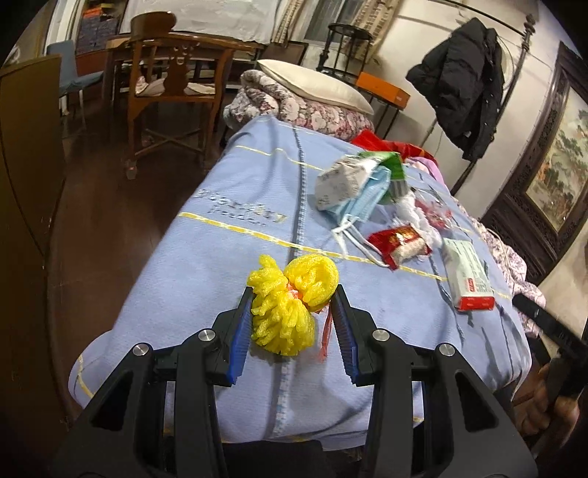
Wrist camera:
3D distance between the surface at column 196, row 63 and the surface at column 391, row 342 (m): 2.59
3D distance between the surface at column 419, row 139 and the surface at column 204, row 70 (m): 2.50
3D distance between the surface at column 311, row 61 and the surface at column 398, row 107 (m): 1.32
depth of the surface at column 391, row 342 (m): 0.07
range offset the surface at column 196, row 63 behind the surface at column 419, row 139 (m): 0.27
